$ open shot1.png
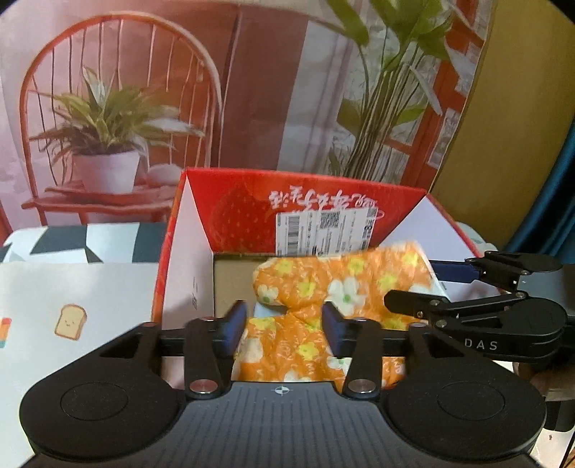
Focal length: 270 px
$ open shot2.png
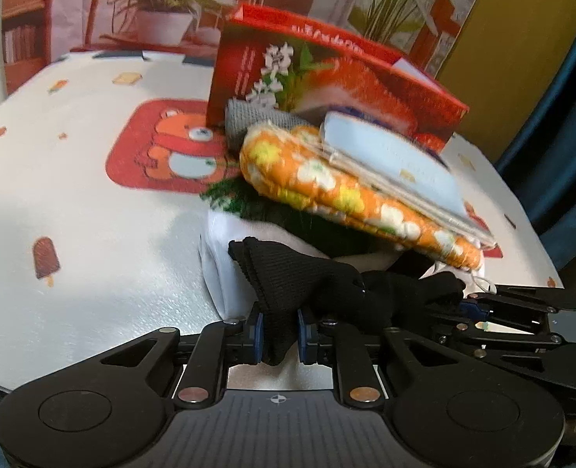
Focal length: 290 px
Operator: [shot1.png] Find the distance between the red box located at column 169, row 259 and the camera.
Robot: 17.0 centimeters.
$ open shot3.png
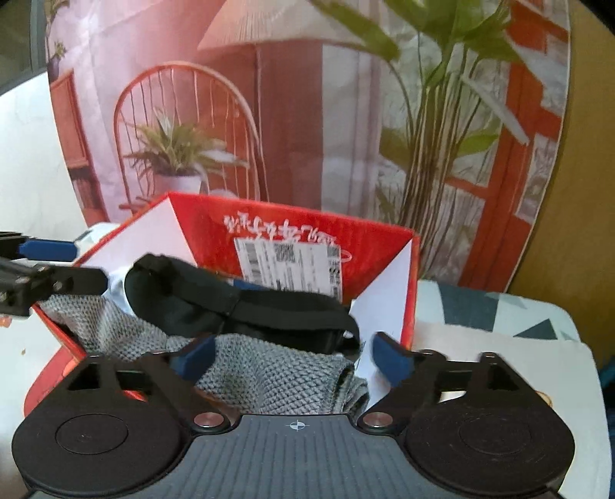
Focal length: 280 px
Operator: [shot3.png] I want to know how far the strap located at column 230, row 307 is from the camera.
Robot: Roughly 26.0 centimeters from the viewpoint.
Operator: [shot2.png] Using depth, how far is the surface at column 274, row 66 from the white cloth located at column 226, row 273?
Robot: Close to 21.8 centimeters.
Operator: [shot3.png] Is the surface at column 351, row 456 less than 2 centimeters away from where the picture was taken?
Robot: no
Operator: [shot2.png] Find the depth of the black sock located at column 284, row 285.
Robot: 14.1 centimeters or so.
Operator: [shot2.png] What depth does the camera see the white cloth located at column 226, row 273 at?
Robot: About 15.8 centimeters from the camera.
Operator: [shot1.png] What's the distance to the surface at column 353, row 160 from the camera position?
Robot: About 51.5 centimeters from the camera.
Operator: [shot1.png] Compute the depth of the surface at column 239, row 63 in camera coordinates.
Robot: Its depth is about 34.8 centimeters.
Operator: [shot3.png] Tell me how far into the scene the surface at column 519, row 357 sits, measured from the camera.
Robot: Its depth is about 26.5 centimeters.
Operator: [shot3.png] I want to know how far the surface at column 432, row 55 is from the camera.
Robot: 28.3 centimeters from the camera.
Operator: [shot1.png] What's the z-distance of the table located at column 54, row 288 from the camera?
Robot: About 25.0 centimeters.
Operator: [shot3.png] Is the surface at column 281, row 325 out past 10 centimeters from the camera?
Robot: yes
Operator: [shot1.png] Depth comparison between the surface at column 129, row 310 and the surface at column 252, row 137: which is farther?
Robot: Probably the surface at column 252, row 137.
